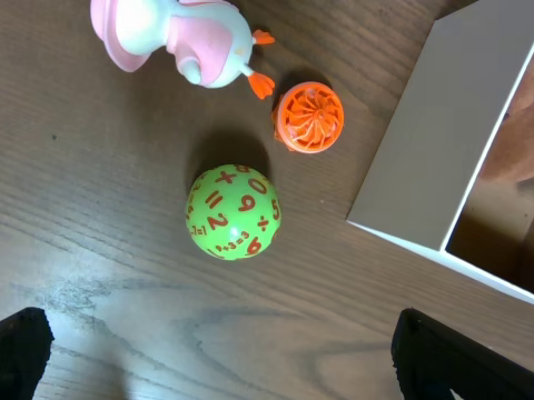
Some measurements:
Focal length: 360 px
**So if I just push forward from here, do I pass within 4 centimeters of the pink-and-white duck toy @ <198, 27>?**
No

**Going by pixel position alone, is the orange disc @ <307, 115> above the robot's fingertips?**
Yes

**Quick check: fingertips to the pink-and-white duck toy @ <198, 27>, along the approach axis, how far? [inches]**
Around 6.8 inches

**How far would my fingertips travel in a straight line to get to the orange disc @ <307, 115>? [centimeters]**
Around 20.5 centimeters

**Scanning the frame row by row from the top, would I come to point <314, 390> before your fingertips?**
No

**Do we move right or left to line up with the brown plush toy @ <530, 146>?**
Right

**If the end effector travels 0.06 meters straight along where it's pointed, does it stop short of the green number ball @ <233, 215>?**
Yes

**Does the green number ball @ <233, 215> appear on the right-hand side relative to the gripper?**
Yes

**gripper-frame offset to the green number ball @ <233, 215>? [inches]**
0.5 inches right, 1.3 inches down and 4.9 inches forward

